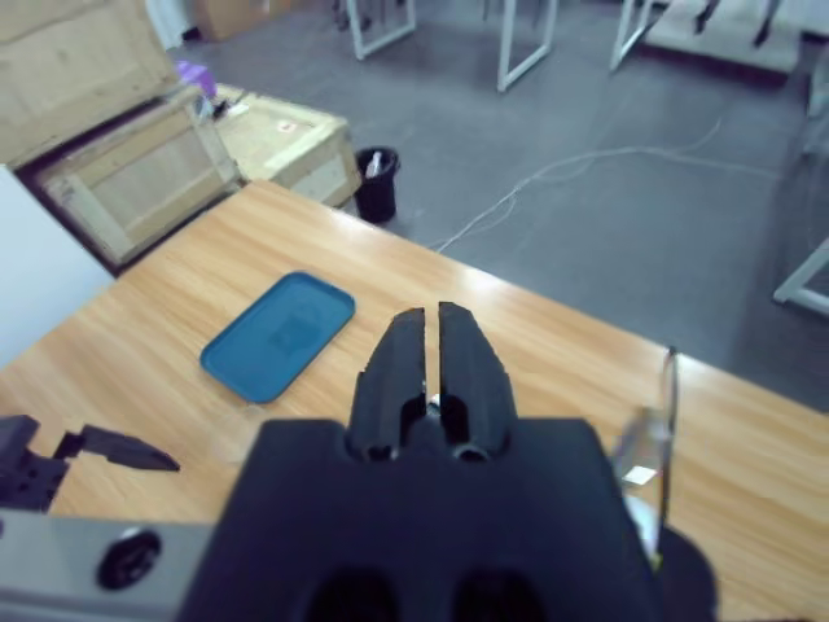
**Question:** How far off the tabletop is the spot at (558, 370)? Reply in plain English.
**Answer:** Its height is 0.0 cm.

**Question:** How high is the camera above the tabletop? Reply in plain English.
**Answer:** It's 52.5 cm up.

